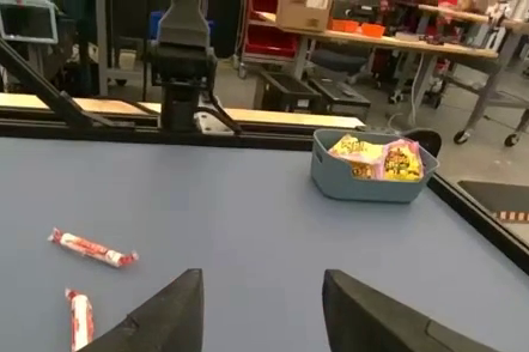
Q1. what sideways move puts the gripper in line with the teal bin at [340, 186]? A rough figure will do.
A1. 5 in right

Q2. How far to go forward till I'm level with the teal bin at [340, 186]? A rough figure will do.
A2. ~15 in

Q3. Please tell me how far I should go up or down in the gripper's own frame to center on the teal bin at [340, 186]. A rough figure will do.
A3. 3 in down

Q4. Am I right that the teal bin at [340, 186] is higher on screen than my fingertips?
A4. yes

